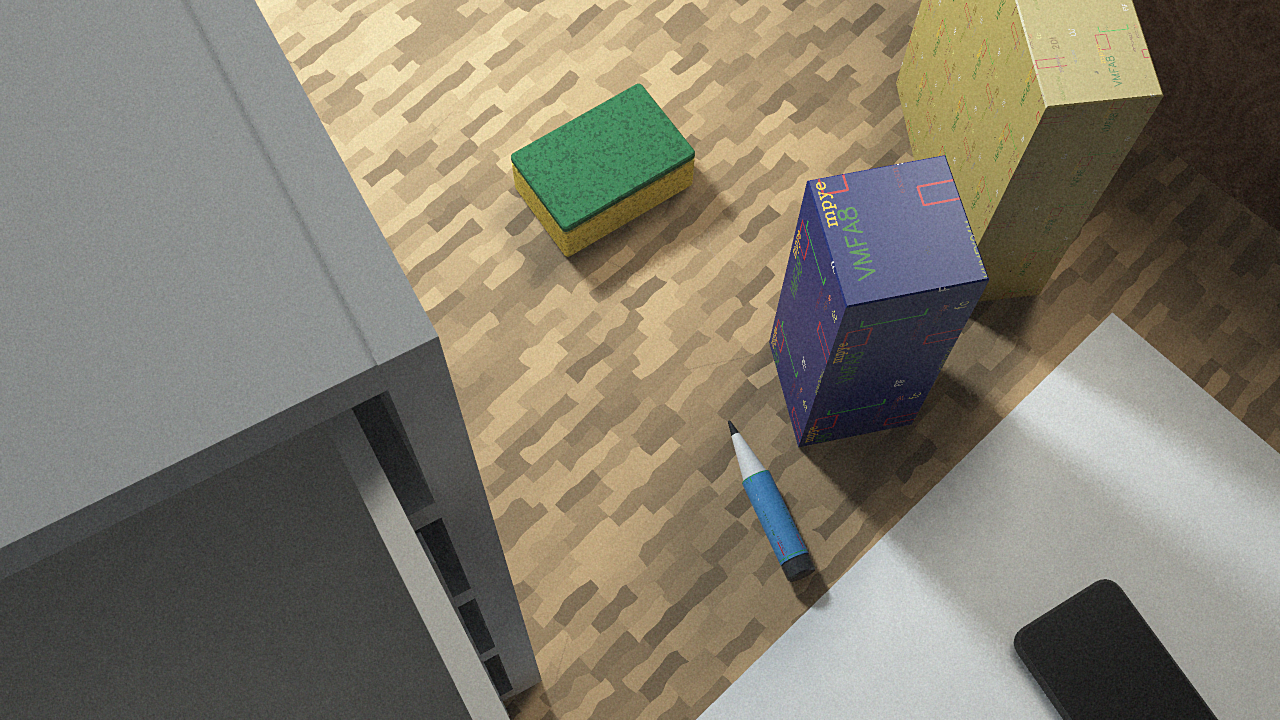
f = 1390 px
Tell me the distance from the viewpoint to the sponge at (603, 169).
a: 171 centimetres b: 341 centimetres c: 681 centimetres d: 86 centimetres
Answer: d
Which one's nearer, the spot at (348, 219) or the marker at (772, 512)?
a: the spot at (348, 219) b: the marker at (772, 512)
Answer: a
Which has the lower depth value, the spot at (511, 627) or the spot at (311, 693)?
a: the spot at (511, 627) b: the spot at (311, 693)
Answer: b
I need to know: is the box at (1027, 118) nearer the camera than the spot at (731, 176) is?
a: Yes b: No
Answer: a
